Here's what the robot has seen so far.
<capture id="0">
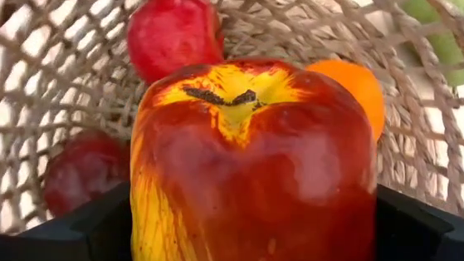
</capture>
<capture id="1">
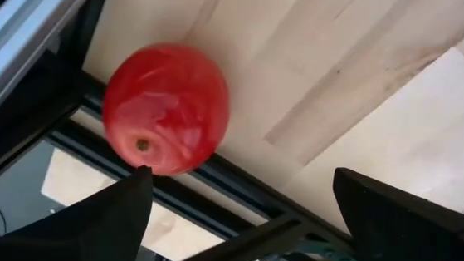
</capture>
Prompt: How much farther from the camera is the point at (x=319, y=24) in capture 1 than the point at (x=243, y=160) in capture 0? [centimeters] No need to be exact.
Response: 11 centimeters.

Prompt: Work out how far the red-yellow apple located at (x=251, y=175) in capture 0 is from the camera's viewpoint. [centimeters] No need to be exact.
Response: Approx. 6 centimeters.

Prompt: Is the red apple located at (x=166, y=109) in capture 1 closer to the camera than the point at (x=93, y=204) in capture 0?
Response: No.

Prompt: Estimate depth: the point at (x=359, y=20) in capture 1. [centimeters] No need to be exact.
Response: Approx. 17 centimeters.

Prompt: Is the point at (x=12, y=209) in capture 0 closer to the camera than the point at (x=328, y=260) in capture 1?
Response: Yes.

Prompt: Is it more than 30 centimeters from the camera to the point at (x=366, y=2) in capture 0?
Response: No.

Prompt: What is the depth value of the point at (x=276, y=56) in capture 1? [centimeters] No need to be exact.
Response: Approx. 19 centimeters.

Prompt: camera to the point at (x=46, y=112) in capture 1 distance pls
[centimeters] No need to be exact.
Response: Approx. 18 centimeters.

